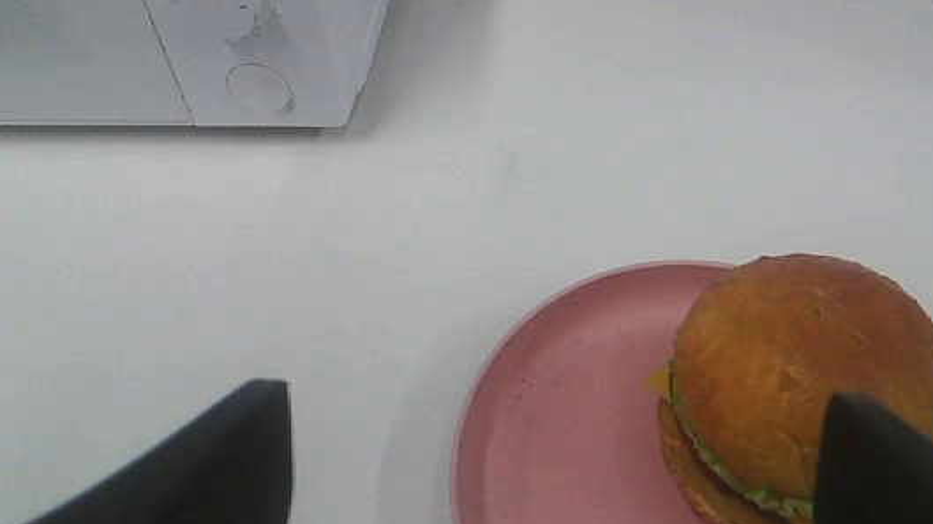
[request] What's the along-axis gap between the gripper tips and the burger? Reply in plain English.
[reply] The axial distance from the jaws to the burger is 150 millimeters.
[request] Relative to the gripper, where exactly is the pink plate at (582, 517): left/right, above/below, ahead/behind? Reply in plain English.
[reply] The hand-frame displacement from the fingertips to the pink plate is 11 millimeters right, 172 millimeters down and 193 millimeters forward.
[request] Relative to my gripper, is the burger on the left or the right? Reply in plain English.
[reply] From the hand's current position, the burger is to the right.
